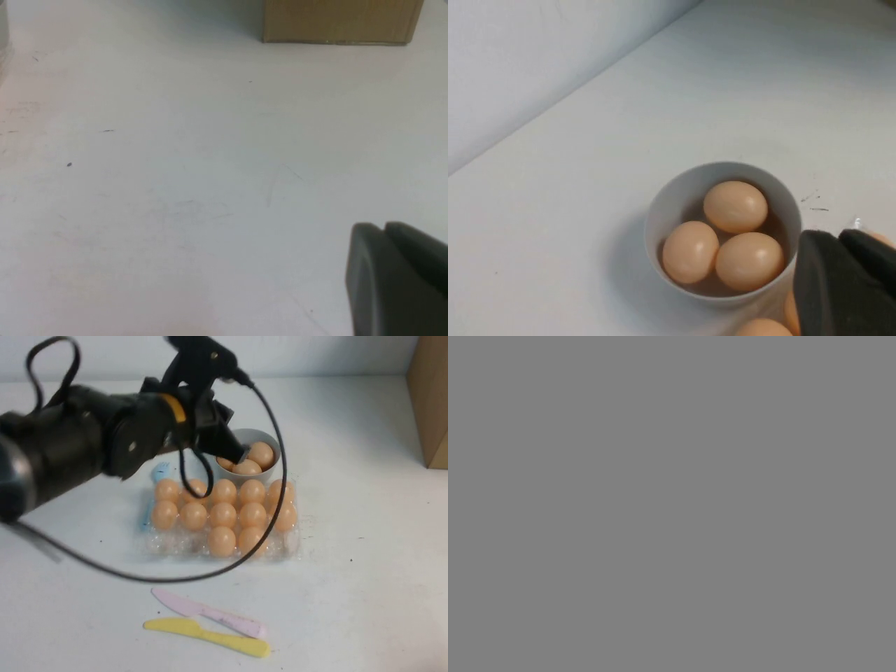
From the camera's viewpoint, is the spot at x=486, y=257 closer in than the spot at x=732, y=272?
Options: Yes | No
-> No
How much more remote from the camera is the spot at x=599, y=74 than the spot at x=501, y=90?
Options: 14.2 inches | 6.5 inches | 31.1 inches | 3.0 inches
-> 3.0 inches
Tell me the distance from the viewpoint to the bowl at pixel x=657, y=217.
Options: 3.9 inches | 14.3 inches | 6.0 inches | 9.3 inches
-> 14.3 inches
